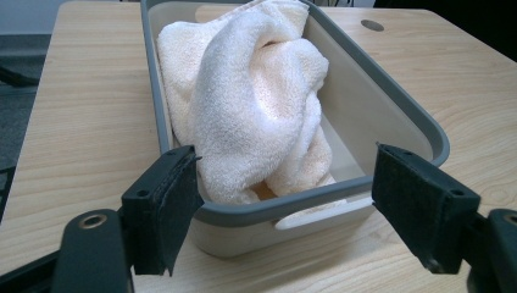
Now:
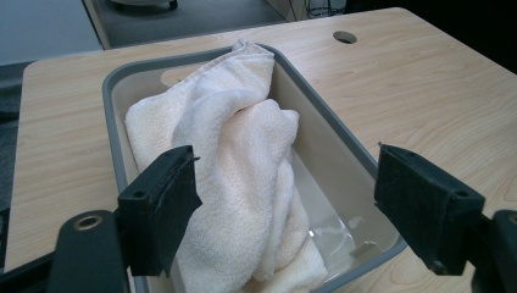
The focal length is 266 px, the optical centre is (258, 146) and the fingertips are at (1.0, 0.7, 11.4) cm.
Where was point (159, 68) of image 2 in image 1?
[195, 2]
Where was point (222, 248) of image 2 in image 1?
[252, 133]
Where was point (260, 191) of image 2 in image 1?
[291, 101]
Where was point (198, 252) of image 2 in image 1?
[225, 135]
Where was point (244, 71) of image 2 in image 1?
[279, 15]
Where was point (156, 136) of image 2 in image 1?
[186, 56]
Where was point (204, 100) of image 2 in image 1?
[238, 25]
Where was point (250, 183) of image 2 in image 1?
[281, 96]
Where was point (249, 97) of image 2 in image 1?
[283, 29]
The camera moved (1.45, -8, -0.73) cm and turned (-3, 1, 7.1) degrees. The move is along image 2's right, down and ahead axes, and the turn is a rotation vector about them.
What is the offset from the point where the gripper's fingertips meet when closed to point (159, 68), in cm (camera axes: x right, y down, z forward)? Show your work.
Match in image 1: (195, 2)
Lens distortion: small
Without the rotation = (195, 2) rotated by (3, -1, -7.1) degrees = (169, -8)
Parallax in y = -8 − 68 = -76 px
Pixels from centre = -8 − 146 = -154 px
Depth = (focal length × move down − pixels from centre × move ahead) / parallax = (266 × (-8) − (-154) × (-0.73)) / (-76) = (-2128 − 112.42) / (-76) = -2240.42 / (-76) = 29.5 cm
Right of the camera = (x − centre x) × depth / focal length = (159 − 258) × 29.5 / 266 = -11.0 cm
Down from the camera = (y − centre y) × depth / focal length = (68 − 146) × 29.5 / 266 = -8.7 cm
From the fingertips = (right, down, depth) − fingertips = (-11.0, -8.7, 29.5) − (1.0, 0.7, 11.4) = (-12.0, -9.4, 18.1) cm
Between the fingers? no
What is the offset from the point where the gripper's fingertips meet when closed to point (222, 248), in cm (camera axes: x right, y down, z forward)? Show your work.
Match in image 1: (252, 133)
Lens distortion: small
Without the rotation = (252, 133) rotated by (3, -1, -7.1) degrees = (245, 120)
Parallax in y = 120 − 248 = -128 px
Pixels from centre = 120 − 146 = -26 px
Depth = (focal length × move down − pixels from centre × move ahead) / parallax = (266 × (-8) − (-26) × (-0.73)) / (-128) = (-2128 − 18.98) / (-128) = -2146.98 / (-128) = 16.8 cm
Right of the camera = (x − centre x) × depth / focal length = (222 − 258) × 16.8 / 266 = -2.3 cm
Down from the camera = (y − centre y) × depth / focal length = (248 − 146) × 16.8 / 266 = 6.4 cm
From the fingertips = (right, down, depth) − fingertips = (-2.3, 6.4, 16.8) − (1.0, 0.7, 11.4) = (-3.3, 5.7, 5.4) cm
Between the fingers? no
